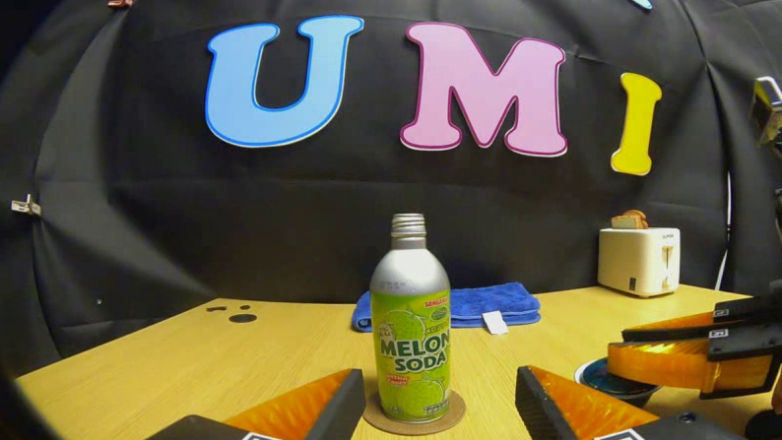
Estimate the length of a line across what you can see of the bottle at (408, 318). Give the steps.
Physical size ≈ 5.8 cm
Edge pixels: (371, 318), (449, 318)
Size in the image = 449 - 371 = 78 px
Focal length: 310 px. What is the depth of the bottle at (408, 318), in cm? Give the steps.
Distance = focal length * physical size / size in the image = 310 * 5.8 / 78 = 23.1 cm
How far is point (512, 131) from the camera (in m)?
0.588
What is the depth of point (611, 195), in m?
0.677
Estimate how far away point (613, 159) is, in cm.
64.9
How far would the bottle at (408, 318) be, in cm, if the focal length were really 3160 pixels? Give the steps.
Distance = focal length * physical size / size in the image = 3160 * 5.8 / 78 = 235.0 cm
